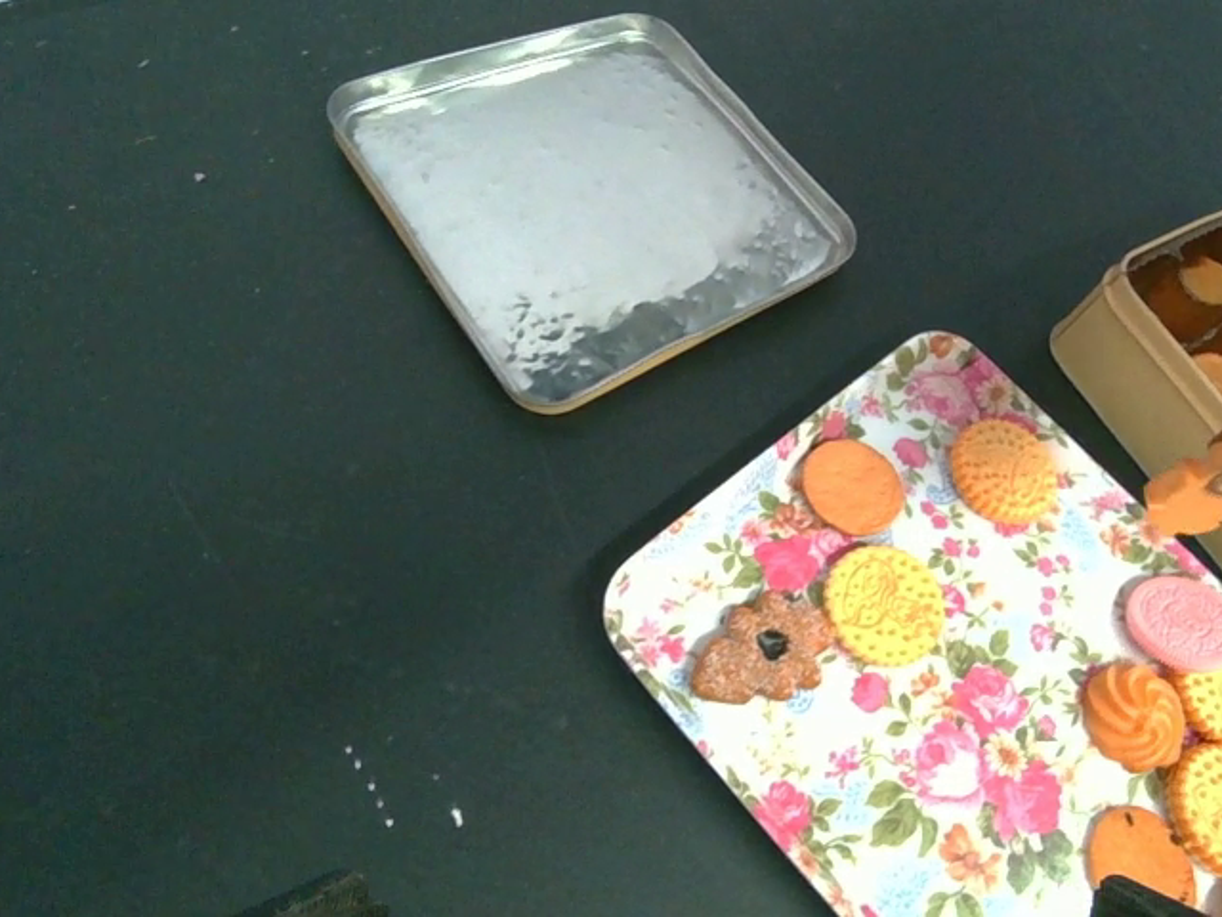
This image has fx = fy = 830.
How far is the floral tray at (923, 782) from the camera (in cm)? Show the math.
Actual span ~ 18.3 cm
Edge pixels: (765, 453), (1091, 818)
Apparent span = sqrt((1091 - 765)**2 + (818 - 453)**2) = 489 px
Depth = focal length * actual span / apparent span = 830 * 18.3 / 489 = 31.1 cm
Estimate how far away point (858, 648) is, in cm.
30.8
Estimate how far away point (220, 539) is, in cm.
28.7
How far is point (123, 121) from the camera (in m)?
0.351
